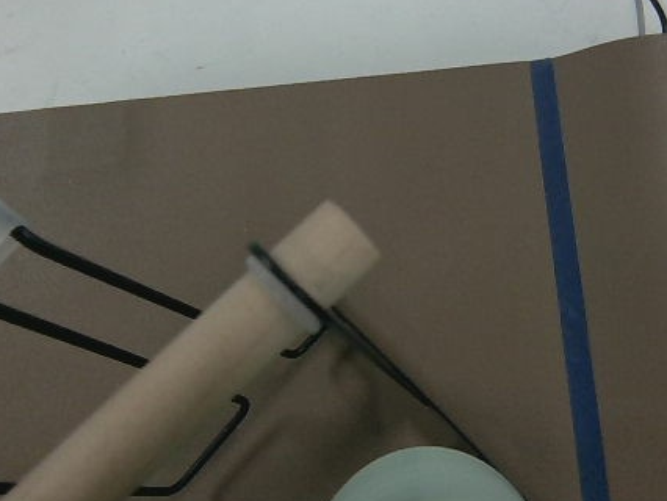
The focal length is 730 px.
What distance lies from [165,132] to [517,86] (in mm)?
162

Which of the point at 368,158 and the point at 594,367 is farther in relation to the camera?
the point at 368,158

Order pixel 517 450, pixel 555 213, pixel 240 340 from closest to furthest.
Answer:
pixel 240 340 < pixel 517 450 < pixel 555 213

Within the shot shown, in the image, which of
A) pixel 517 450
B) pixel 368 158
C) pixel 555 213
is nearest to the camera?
pixel 517 450

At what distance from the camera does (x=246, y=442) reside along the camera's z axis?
0.965ft

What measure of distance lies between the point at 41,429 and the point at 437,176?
7.70 inches

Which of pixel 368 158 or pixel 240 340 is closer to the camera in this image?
pixel 240 340

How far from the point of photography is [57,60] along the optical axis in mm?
502

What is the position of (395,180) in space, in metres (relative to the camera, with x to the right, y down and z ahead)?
(0.027, -0.030, 0.316)

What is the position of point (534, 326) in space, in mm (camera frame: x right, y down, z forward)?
(80, 30, 287)

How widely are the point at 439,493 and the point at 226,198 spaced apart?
0.659 ft

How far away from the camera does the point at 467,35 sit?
450 mm

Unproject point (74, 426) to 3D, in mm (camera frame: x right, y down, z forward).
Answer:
(-105, 72, 309)

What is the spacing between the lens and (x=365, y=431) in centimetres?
28.7

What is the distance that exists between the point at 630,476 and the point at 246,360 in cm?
20.2

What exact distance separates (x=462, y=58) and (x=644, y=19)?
0.113m

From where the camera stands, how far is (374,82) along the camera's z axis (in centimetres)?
33.1

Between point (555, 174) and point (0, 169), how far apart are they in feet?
0.833

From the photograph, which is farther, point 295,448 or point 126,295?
point 126,295

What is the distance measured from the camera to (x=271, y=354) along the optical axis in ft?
0.399

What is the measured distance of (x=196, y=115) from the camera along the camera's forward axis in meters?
0.343

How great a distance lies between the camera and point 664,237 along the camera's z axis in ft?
0.938

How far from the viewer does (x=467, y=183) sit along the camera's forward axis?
0.309 m
